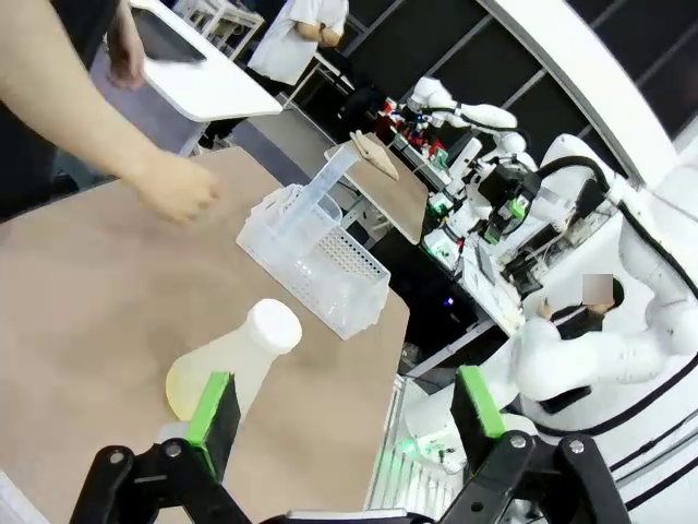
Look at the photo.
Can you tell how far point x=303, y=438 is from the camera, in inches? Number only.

19.3

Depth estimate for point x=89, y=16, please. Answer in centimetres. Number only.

29.6

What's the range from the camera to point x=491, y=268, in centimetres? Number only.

243.6

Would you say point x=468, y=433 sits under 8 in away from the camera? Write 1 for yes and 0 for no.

1

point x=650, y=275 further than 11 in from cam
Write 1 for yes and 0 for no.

1

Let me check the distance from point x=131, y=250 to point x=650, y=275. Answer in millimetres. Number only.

893

